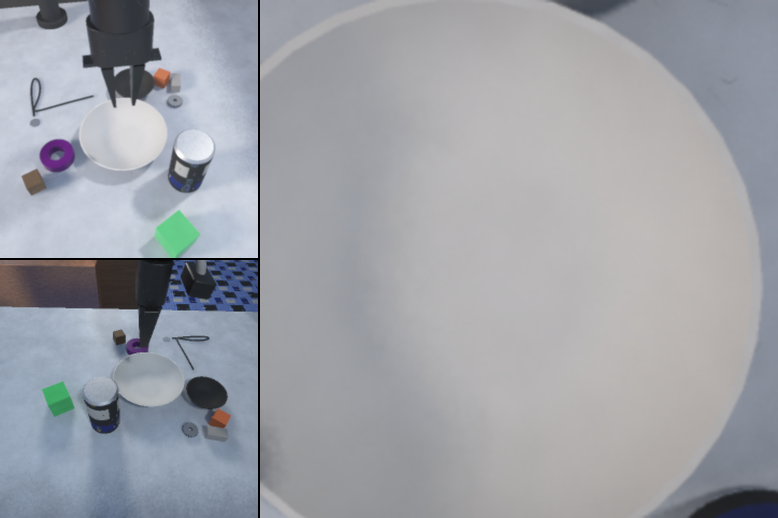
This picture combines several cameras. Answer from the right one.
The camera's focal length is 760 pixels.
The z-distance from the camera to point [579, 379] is 259 millimeters.
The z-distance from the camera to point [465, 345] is 258 millimeters.
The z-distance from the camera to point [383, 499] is 247 millimeters.
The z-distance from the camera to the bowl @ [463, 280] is 254 millimeters.
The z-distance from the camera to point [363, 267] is 253 millimeters.
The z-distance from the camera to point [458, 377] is 260 millimeters.
